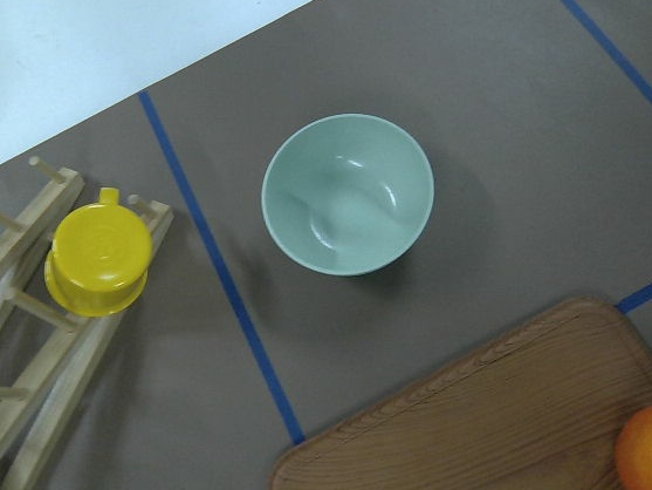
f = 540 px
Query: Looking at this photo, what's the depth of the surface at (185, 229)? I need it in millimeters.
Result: 469
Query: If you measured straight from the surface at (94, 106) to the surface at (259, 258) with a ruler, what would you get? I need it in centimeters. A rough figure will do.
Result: 23
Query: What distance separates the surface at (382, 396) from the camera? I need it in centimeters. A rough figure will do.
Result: 41
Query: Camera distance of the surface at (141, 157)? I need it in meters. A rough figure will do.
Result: 0.50
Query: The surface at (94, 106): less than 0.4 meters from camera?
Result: nope
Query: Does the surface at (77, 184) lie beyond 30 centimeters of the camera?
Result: yep
